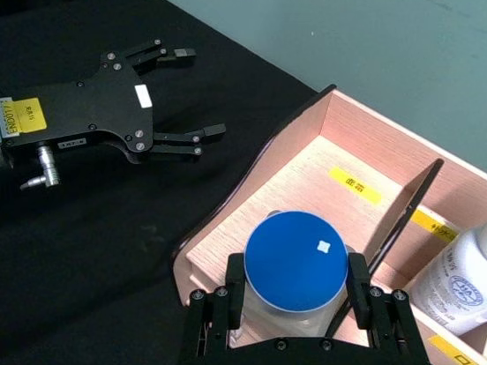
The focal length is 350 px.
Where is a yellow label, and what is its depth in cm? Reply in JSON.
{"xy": [338, 174], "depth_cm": 31.1}
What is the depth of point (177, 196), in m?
0.37
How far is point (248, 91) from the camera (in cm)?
50.9
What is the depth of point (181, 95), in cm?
48.2
